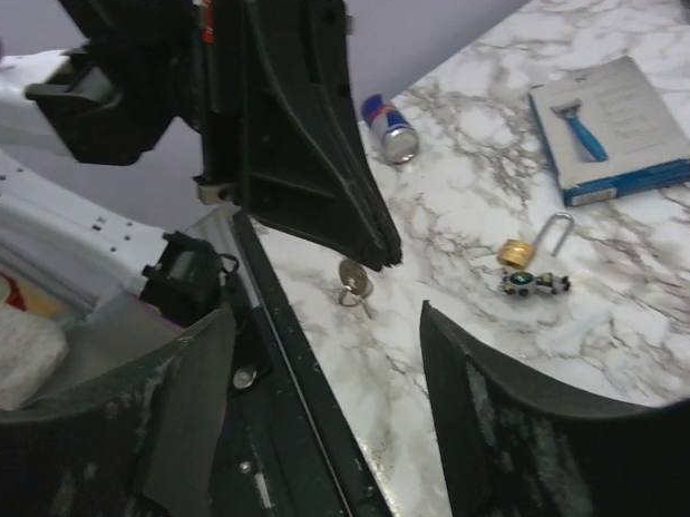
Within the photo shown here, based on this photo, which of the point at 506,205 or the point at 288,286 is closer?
the point at 506,205

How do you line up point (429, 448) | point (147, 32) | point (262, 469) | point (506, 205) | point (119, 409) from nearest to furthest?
point (119, 409) < point (147, 32) < point (429, 448) < point (262, 469) < point (506, 205)

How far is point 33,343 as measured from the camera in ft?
2.145

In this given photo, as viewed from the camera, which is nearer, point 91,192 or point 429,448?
point 429,448

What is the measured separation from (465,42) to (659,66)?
13.46 inches

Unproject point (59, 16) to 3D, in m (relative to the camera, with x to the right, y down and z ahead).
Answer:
(-0.354, -0.301, 0.538)

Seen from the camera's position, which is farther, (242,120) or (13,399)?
(13,399)

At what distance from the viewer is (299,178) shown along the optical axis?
202 mm

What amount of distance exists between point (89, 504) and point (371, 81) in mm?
773

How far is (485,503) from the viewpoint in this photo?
3.23 inches

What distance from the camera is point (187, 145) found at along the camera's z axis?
70.1 centimetres

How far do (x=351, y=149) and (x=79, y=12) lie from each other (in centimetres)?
17.5

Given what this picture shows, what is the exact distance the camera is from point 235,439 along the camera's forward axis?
457 millimetres

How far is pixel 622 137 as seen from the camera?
0.441 meters

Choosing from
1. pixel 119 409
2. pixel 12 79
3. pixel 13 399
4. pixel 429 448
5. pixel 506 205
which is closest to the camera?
pixel 119 409

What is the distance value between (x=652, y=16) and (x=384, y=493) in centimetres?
68.8

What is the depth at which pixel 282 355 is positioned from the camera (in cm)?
50.8

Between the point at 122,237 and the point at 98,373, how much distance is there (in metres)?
0.309

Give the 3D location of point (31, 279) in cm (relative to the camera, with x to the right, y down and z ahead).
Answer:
(-49.9, 3.3, 68.8)

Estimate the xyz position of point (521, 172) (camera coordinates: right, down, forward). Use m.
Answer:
(0.209, -0.103, 0.519)

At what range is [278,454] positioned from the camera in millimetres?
430

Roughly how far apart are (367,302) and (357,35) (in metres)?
0.459

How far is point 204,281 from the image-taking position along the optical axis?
1.569ft
